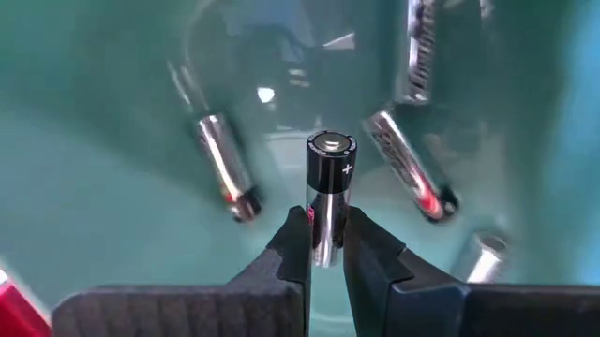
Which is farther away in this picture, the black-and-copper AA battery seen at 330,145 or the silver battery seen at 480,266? the silver battery
